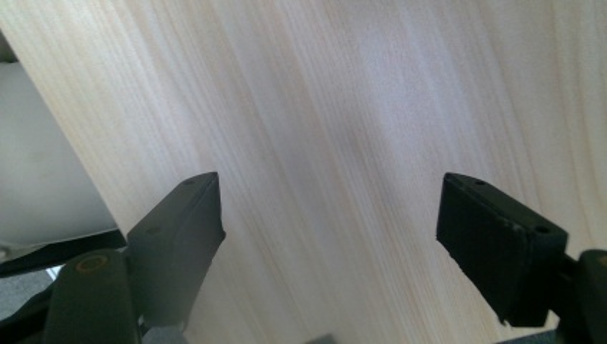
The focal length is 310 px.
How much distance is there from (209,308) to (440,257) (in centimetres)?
14.7

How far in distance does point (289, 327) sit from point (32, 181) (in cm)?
25.0

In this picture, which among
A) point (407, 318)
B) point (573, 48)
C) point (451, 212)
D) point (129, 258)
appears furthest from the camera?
point (407, 318)

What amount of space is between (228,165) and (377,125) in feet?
0.271

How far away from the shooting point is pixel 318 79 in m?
0.156

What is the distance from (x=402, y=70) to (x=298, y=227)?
10.0 centimetres

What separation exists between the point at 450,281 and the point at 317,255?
3.15 inches

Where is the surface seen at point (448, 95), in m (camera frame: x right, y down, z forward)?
(0.072, -0.038, 0.154)

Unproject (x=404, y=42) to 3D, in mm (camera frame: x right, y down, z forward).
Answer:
(48, -62, 148)

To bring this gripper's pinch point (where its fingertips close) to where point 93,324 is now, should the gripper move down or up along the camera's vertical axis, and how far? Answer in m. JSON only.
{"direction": "down", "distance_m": 0.017}

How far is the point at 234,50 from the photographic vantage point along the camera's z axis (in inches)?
6.09

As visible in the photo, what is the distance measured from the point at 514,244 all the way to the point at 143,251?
0.080 meters

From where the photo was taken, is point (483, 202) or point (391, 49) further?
point (391, 49)

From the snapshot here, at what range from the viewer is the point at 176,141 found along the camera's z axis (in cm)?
17.0

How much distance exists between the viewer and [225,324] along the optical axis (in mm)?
204

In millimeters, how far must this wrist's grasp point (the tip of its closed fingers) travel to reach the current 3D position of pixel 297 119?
61

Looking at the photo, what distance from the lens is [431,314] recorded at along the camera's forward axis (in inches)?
7.48

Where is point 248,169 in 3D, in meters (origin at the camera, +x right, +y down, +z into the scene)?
(-0.030, -0.001, 0.172)

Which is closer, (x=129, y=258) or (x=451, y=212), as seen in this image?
(x=129, y=258)

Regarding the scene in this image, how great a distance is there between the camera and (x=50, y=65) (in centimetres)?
16.3

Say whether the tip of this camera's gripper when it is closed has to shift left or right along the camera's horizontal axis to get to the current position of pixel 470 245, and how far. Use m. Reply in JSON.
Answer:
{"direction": "right", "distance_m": 0.037}

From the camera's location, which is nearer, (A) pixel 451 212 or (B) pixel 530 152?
(A) pixel 451 212

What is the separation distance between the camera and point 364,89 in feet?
0.510

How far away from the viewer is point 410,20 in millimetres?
145

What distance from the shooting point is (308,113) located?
161 mm

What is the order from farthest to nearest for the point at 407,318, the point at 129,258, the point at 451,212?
1. the point at 407,318
2. the point at 451,212
3. the point at 129,258

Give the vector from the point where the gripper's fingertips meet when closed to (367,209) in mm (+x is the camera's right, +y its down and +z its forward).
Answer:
(27, 15, 61)
